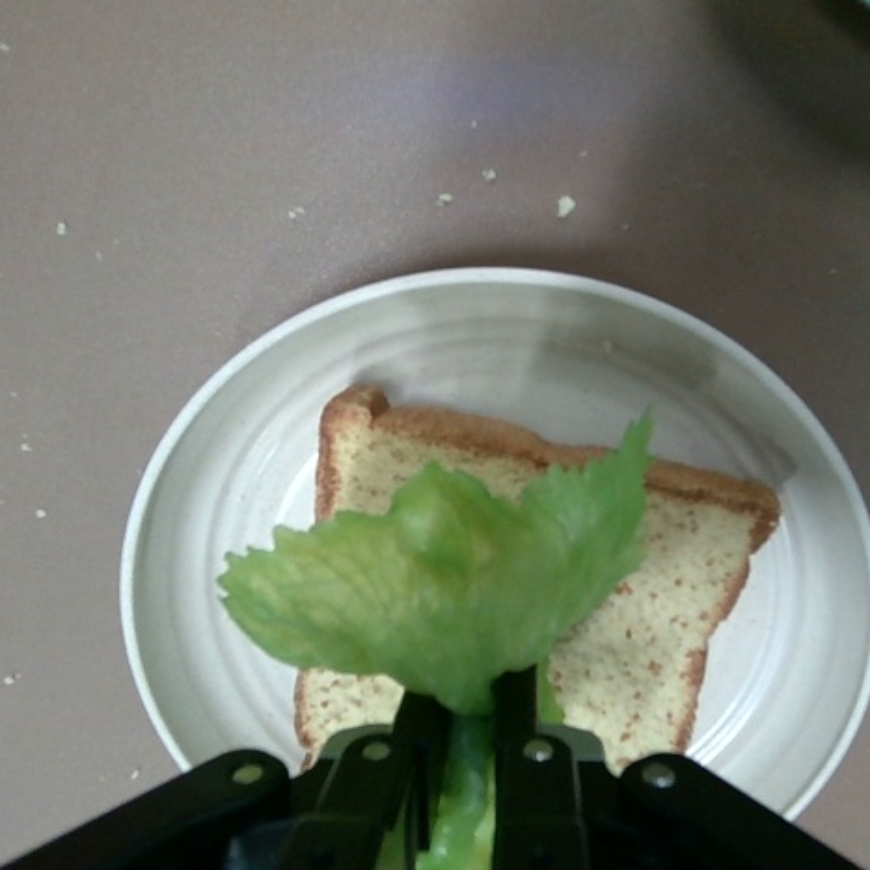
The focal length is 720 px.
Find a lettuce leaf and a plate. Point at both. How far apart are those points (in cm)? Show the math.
Lettuce leaf: pixel (449, 591), depth ~ 13.9 cm
Plate: pixel (565, 356), depth ~ 17.9 cm
Difference in the image plane ~ 5.5 cm
Depth difference = 17.9 - 13.9 = 4.0 cm
Distance = sqrt(difference in the image plane**2 + depth difference**2) = sqrt(5.5**2 + 4.0**2) = 6.8 cm
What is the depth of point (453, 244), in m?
0.182
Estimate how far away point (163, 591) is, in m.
0.196
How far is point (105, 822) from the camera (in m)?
0.099
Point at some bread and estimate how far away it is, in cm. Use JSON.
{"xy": [626, 669], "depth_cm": 19.8}
